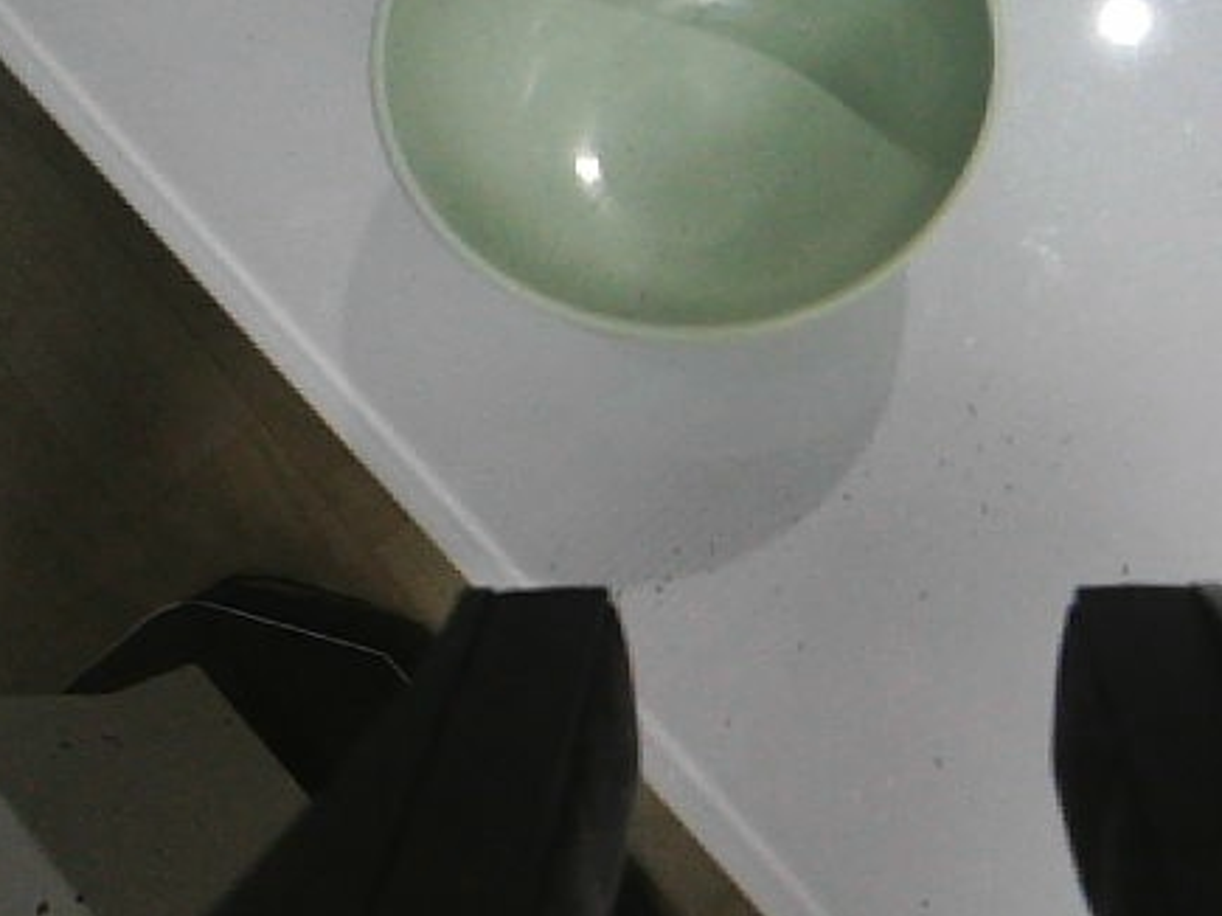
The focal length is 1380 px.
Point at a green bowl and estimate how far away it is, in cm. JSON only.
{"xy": [686, 51], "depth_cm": 35.5}
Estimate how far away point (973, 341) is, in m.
0.339
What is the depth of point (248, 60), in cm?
35.8
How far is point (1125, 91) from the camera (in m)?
0.361
